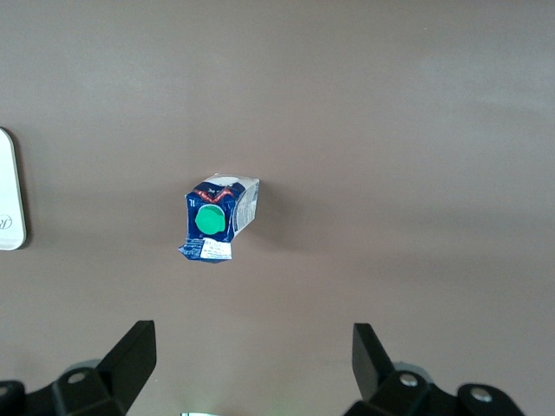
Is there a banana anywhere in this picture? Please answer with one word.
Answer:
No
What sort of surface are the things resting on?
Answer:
They are on a plain, smooth, greyish-beige surface.
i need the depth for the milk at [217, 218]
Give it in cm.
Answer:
approximately 37.5 centimetres
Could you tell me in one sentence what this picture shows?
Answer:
A small blue and white carton with a green cap sits on a plain surface, with two black gripper fingers at the bottom and part of a white object at the left edge.
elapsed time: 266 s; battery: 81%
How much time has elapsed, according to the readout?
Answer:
The elapsed time is 266 s.
